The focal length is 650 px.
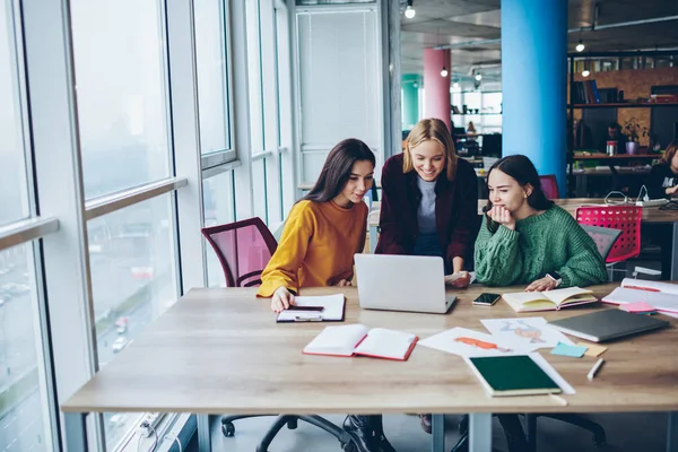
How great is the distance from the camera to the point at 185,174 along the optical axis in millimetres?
3547

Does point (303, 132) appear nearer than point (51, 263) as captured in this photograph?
No

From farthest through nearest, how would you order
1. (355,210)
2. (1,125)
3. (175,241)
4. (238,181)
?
(238,181) → (175,241) → (355,210) → (1,125)

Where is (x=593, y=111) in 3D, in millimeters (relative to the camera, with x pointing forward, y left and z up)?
(8758, -3459, 1557)

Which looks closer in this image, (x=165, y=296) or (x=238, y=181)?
(x=165, y=296)

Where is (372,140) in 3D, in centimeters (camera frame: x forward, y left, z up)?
(764, -40, 101)

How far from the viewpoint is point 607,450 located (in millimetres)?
2908

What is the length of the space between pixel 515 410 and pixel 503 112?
5.45m

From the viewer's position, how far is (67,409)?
5.37 ft

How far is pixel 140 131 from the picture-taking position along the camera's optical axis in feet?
10.4

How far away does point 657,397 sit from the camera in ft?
5.25

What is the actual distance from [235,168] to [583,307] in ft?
10.4

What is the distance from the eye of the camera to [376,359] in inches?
75.4

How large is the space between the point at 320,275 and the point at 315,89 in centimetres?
510

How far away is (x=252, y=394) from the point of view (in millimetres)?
1675

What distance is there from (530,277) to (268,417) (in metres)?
1.53

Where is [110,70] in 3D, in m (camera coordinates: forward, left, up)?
(2.79, 0.99, 0.67)

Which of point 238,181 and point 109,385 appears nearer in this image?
point 109,385

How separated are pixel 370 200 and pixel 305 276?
2564 millimetres

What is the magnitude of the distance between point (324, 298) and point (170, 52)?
1766 mm

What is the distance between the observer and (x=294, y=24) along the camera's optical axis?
7.50m

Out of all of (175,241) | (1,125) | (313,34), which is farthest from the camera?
(313,34)

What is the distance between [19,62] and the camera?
203 centimetres
